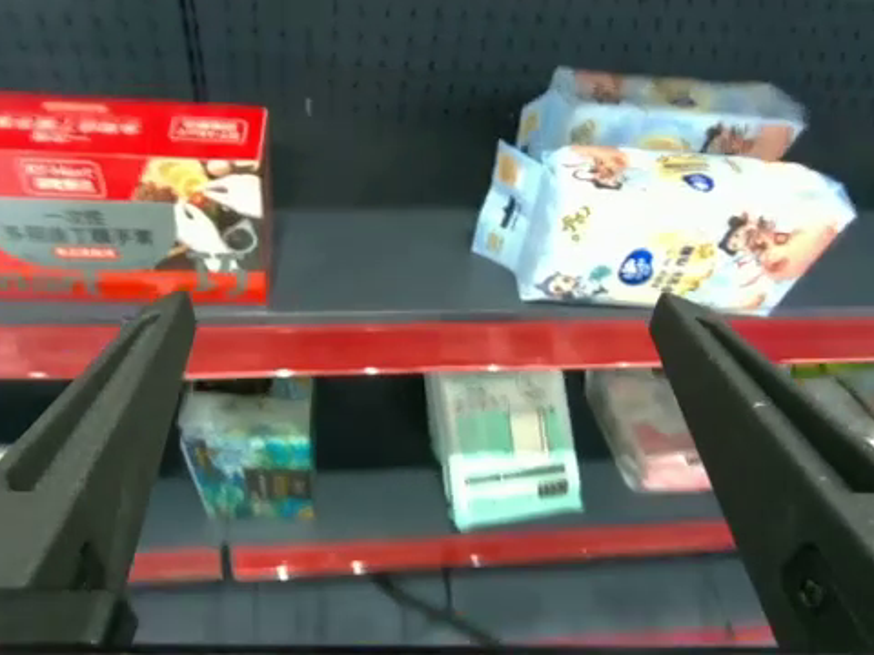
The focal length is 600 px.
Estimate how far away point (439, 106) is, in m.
0.621
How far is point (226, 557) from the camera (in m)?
0.718
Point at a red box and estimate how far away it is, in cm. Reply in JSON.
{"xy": [55, 191], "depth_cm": 36.1}
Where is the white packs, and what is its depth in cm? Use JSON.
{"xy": [656, 217], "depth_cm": 40.9}
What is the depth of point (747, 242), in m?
0.423
